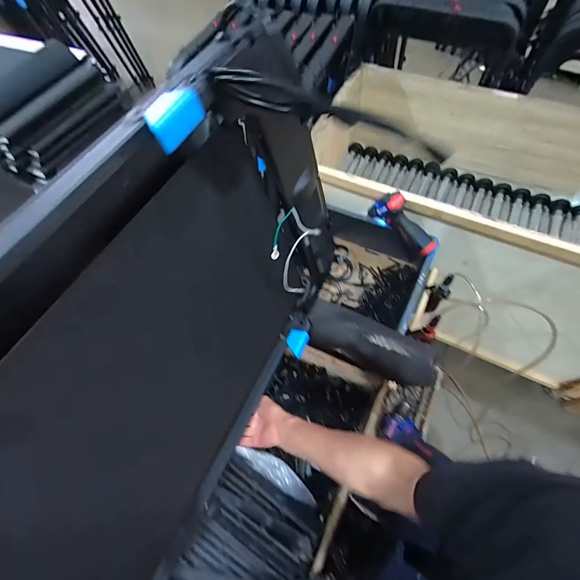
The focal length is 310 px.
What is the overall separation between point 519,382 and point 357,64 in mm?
1522

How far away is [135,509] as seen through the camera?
1.467ft

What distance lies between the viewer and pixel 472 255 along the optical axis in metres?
0.969

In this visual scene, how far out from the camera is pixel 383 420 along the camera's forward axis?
2.763 feet

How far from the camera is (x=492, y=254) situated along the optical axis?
93.2cm

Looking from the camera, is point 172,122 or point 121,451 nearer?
point 172,122

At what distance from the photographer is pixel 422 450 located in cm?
76.4

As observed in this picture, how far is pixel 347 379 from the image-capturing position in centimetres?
87.8

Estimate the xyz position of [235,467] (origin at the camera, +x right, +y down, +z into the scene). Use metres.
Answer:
(-0.136, 0.441, 0.778)

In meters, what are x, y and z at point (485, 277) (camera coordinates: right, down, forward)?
(0.640, -0.040, 1.027)

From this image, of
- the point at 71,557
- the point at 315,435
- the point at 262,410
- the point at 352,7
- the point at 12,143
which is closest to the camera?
the point at 71,557

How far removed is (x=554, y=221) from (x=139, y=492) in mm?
1619

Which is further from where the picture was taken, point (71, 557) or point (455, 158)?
point (455, 158)

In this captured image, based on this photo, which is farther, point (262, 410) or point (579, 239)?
point (579, 239)

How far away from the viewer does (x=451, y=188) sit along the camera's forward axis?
1323 millimetres

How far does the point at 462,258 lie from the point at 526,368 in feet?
2.429

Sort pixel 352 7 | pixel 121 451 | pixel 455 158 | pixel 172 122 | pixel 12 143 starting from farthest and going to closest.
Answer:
pixel 455 158 → pixel 352 7 → pixel 12 143 → pixel 121 451 → pixel 172 122

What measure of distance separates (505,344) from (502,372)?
0.267 m

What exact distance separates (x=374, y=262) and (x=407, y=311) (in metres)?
0.270

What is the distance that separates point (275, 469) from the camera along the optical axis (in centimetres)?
80.0

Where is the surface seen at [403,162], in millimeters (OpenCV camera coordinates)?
(483, -546, 1338)

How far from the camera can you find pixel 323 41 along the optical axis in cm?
86.8

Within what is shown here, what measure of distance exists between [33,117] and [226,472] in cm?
116.4
